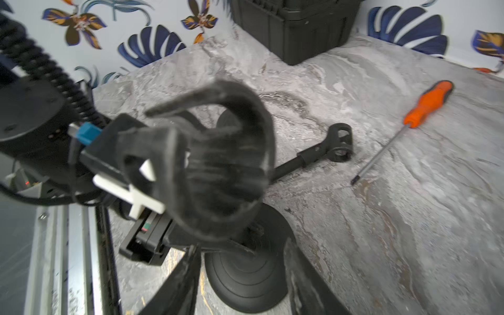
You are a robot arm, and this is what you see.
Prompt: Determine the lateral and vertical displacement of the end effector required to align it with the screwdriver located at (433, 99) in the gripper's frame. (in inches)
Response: In the gripper's own frame, pointing the fingers straight at the screwdriver located at (433, 99) calls for a shift of 12.2 in to the right and 1.4 in up.

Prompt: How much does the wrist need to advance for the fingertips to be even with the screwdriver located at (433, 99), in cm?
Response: Close to 23.7 cm.

